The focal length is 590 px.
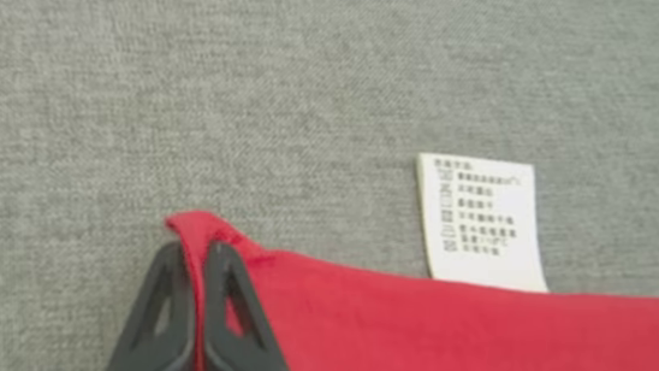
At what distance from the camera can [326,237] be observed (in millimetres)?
118

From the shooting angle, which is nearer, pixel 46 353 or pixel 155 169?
pixel 46 353

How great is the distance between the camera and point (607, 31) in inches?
7.28

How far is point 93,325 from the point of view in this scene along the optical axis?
0.09 metres

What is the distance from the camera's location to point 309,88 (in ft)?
0.44

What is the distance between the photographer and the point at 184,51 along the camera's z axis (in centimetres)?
12.7

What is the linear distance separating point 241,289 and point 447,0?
0.355 ft

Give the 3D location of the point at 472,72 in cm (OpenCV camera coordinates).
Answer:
(3.3, -2.7, 15.5)

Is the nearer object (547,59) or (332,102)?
(332,102)

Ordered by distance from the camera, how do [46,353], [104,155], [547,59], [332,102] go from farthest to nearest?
[547,59] → [332,102] → [104,155] → [46,353]

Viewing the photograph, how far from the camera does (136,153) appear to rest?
11.0cm

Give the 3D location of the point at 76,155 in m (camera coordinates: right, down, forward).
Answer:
(-0.047, -0.006, 0.105)

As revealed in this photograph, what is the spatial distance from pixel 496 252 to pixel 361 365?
4.0 cm

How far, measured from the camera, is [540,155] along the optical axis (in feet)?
0.49

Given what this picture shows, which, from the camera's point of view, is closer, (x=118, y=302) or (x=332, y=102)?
(x=118, y=302)

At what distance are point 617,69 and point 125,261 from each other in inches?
5.54

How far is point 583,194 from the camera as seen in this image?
0.15 m

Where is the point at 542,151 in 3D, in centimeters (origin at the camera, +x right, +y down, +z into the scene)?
(4.7, -0.7, 15.1)

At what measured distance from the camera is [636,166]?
16.0cm

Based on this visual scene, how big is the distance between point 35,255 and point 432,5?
118 mm

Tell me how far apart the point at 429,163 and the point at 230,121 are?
4.4 cm

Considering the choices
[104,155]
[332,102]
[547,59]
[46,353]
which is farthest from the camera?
[547,59]
